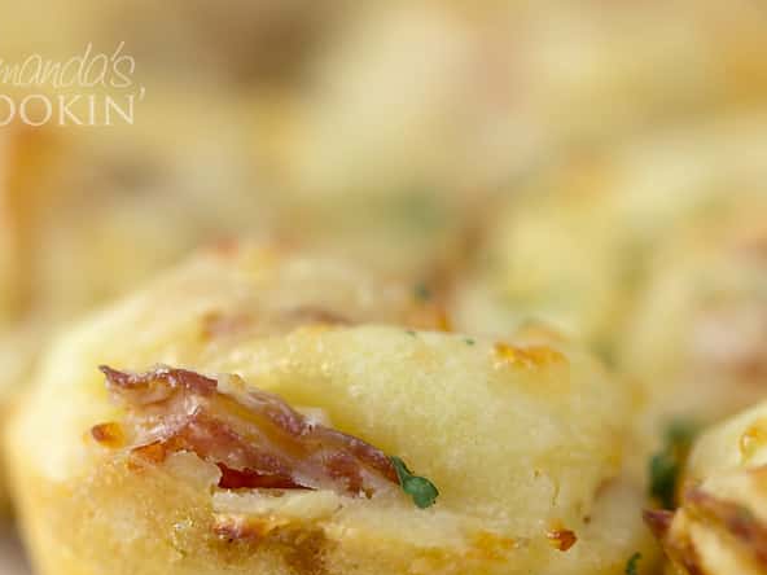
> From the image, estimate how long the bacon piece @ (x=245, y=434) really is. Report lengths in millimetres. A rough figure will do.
21 millimetres
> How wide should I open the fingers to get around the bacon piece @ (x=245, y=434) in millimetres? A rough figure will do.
7 millimetres
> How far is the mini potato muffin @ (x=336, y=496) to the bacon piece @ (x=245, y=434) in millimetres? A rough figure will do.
8 millimetres
